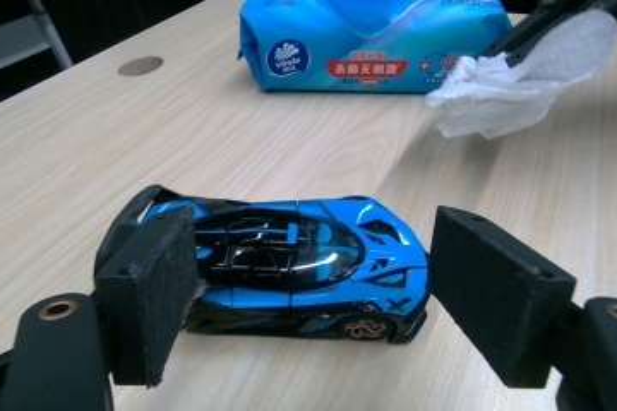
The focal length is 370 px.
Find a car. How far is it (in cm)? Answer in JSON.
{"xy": [312, 264], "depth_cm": 16.0}
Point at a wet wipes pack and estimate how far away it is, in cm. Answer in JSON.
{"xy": [372, 47], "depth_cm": 27.5}
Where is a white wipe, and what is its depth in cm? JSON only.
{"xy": [494, 98], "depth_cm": 18.7}
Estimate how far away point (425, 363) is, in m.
0.15
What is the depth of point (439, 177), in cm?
23.0
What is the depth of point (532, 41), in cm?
19.6
